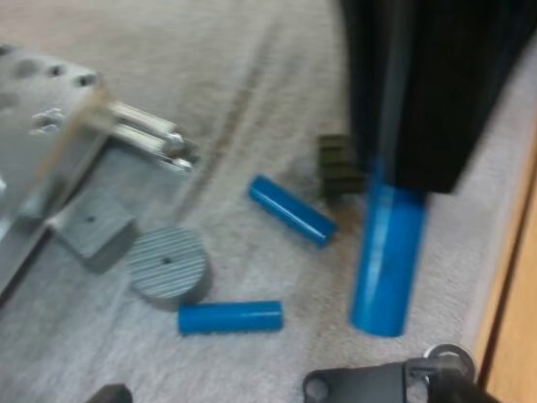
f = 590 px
Judging from the image, the loose blue cylinder is about 6 cm long.
The loose blue cylinder is approximately 2 cm in width.
The segment joining the grey disc located at column 169, row 267 and the loose blue cylinder located at column 230, row 317 has a length of 5 cm.
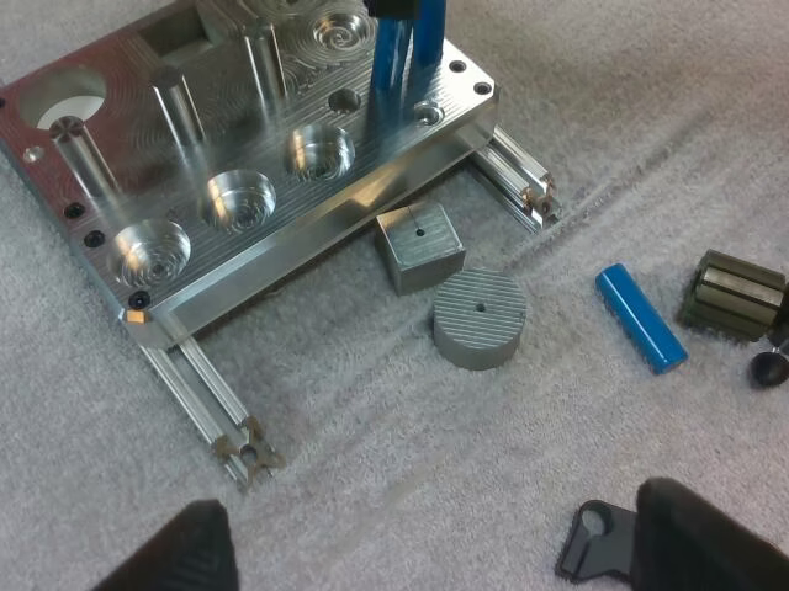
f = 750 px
The round grey disc is approximately 5 cm in width.
The segment joining the metal fixture located at column 247, row 160 and the grey square block located at column 421, row 246 has a length of 11 cm.
